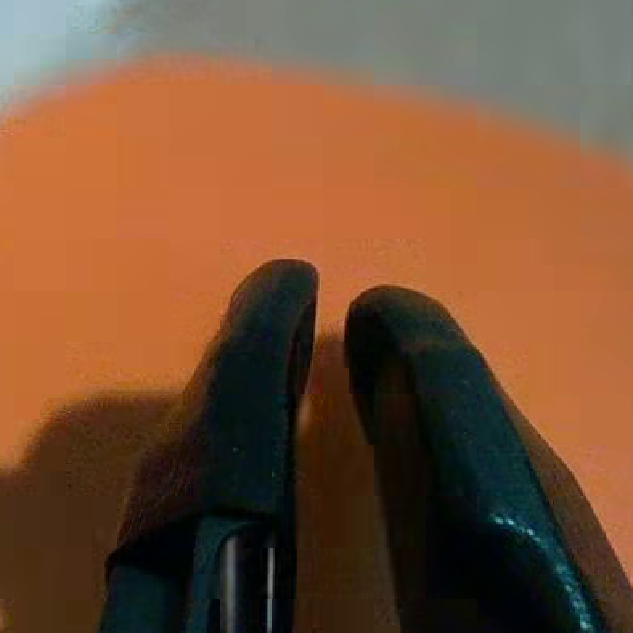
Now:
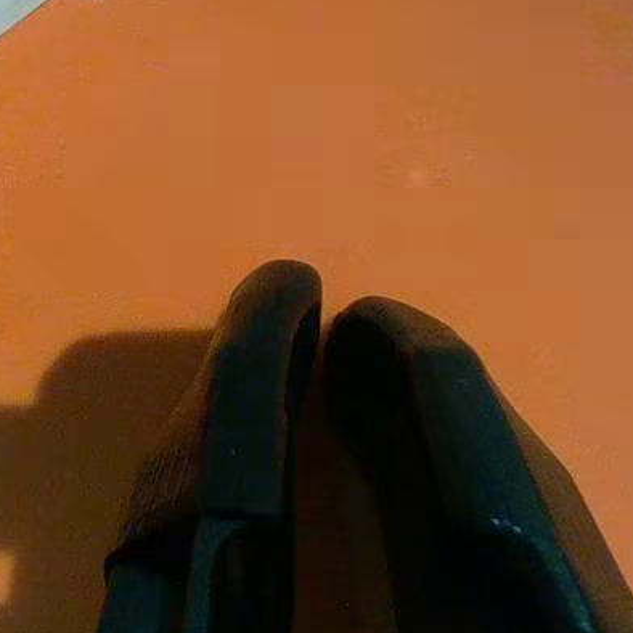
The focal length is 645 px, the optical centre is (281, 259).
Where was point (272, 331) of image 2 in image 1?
on the gripper
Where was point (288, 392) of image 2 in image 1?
on the gripper
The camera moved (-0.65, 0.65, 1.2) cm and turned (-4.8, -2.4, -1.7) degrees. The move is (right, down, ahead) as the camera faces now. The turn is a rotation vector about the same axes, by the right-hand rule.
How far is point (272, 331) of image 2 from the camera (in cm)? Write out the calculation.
Same point in image 1: it moves with the camera, so can't triangulate
Depth ~ 7.6 cm
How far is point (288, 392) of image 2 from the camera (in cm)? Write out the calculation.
Same point in image 1: it moves with the camera, so can't triangulate
Depth ~ 6.9 cm
